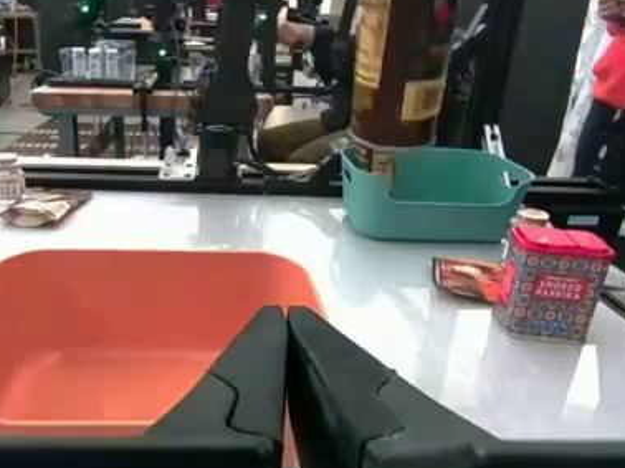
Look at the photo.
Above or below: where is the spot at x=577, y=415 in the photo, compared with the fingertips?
Below.
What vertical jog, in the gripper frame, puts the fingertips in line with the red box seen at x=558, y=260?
Down 10 cm.
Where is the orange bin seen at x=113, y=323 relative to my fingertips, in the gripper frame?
Left 10 cm, down 13 cm, forward 24 cm.
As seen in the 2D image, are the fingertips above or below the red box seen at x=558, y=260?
Below.
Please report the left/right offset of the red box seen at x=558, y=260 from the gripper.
Right 23 cm.
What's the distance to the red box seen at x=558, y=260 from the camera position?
40 cm.
